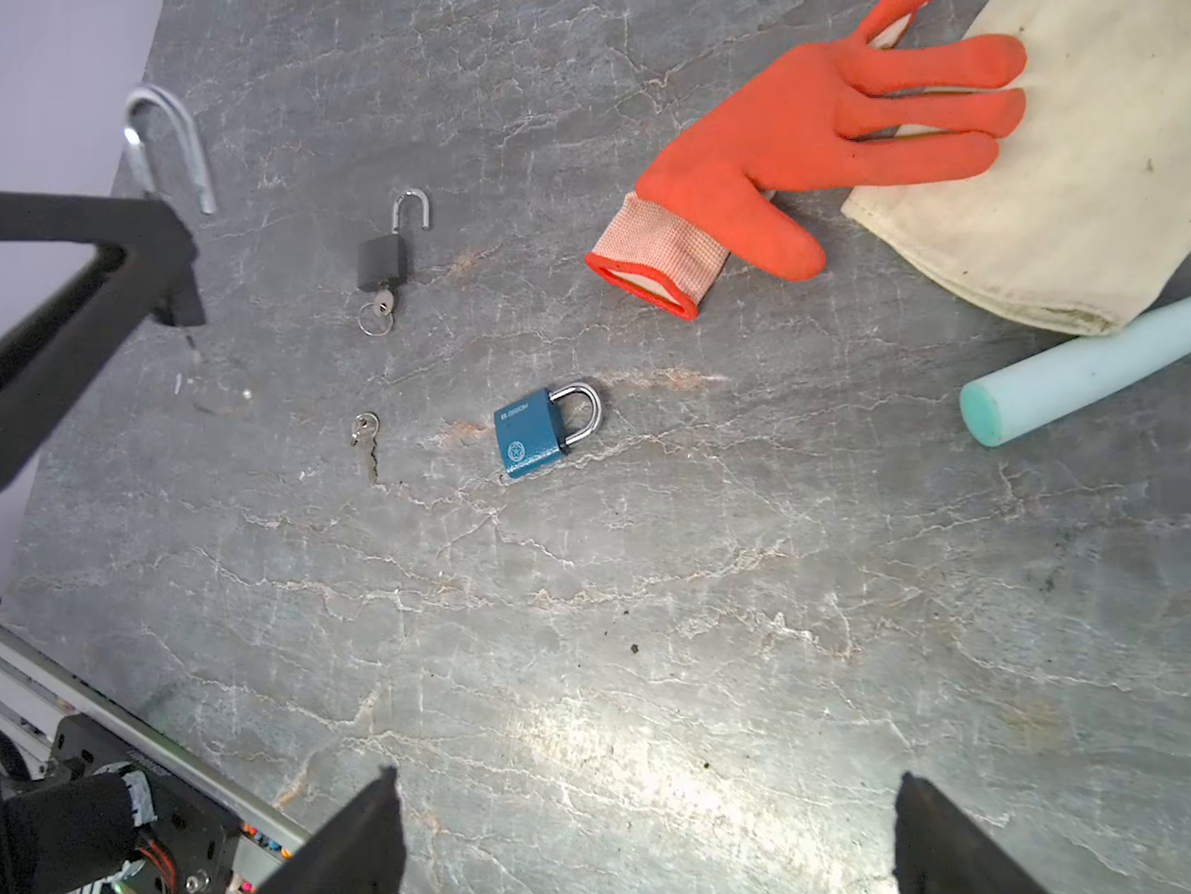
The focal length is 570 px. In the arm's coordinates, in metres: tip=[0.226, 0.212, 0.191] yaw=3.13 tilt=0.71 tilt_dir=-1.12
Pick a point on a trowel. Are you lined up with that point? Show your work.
Trowel: pixel (1144, 346)
Going straight down, the gripper lands at: (782, 666)
Error right in the image ≈ 0.137 m
Error up in the image ≈ 0.114 m
Image right, in the arm's axes = (cos(yaw), sin(yaw)) = (cos(3.13), sin(3.13)) = (-1.000, 0.012)
Image up, in the arm's axes = (-sin(yaw), cos(yaw)) = (-0.012, -1.000)
Move = error right × image right + error up × image up = 0.137 × (-1.000, 0.012) + 0.114 × (-0.012, -1.000) = (-0.138, -0.112) m
New position = tip + move = (0.226, 0.212) + (-0.138, -0.112) = (0.088, 0.100) m
Length of the move = √((-0.138)² + (-0.112)²) = 0.178 m
Lined up (within 0.02 m)? 0.178 ≥ 0.02, so no
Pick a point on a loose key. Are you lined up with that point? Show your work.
Loose key: pixel (362, 428)
Going straight down, the gripper lands at: (782, 666)
Error right in the image ≈ -0.262 m
Error up in the image ≈ 0.130 m
Image right, in the arm's axes = (cos(yaw), sin(yaw)) = (cos(3.13), sin(3.13)) = (-1.000, 0.012)
Image up, in the arm's axes = (-sin(yaw), cos(yaw)) = (-0.012, -1.000)
Move = error right × image right + error up × image up = -0.262 × (-1.000, 0.012) + 0.130 × (-0.012, -1.000) = (0.260, -0.133) m
New position = tip + move = (0.226, 0.212) + (0.260, -0.133) = (0.486, 0.079) m
Length of the move = √(0.260² + (-0.133)²) = 0.292 m
Lined up (within 0.02 m)? 0.292 ≥ 0.02, so no
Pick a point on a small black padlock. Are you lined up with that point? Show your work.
Small black padlock: pixel (383, 261)
Going straight down, the gripper lands at: (782, 666)
Error right in the image ≈ -0.242 m
Error up in the image ≈ 0.229 m
Image right, in the arm's axes = (cos(yaw), sin(yaw)) = (cos(3.13), sin(3.13)) = (-1.000, 0.012)
Image up, in the arm's axes = (-sin(yaw), cos(yaw)) = (-0.012, -1.000)
Move = error right × image right + error up × image up = -0.242 × (-1.000, 0.012) + 0.229 × (-0.012, -1.000) = (0.239, -0.232) m
New position = tip + move = (0.226, 0.212) + (0.239, -0.232) = (0.465, -0.020) m
Length of the move = √(0.239² + (-0.232)²) = 0.333 m
Lined up (within 0.02 m)? 0.333 ≥ 0.02, so no
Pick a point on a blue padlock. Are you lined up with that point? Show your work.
Blue padlock: pixel (544, 431)
Going straight down, the gripper lands at: (782, 666)
Error right in the image ≈ -0.118 m
Error up in the image ≈ 0.112 m
Image right, in the arm's axes = (cos(yaw), sin(yaw)) = (cos(3.13), sin(3.13)) = (-1.000, 0.012)
Image up, in the arm's axes = (-sin(yaw), cos(yaw)) = (-0.012, -1.000)
Move = error right × image right + error up × image up = -0.118 × (-1.000, 0.012) + 0.112 × (-0.012, -1.000) = (0.117, -0.113) m
New position = tip + move = (0.226, 0.212) + (0.117, -0.113) = (0.343, 0.099) m
Length of the move = √(0.117² + (-0.113)²) = 0.163 m
Lined up (within 0.02 m)? 0.163 ≥ 0.02, so no
